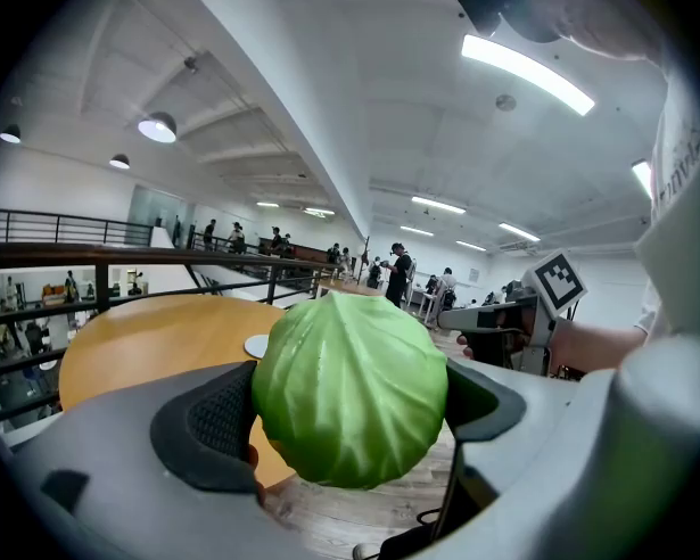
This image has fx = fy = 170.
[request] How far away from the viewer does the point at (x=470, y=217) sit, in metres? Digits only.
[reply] 4.960
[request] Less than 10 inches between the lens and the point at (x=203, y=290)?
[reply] nope
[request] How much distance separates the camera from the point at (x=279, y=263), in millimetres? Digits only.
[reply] 1614
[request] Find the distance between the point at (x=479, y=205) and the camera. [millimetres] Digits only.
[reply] 4070
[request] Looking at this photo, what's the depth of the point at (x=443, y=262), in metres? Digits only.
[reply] 6.567
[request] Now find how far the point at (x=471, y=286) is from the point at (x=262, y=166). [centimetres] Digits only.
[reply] 915.2
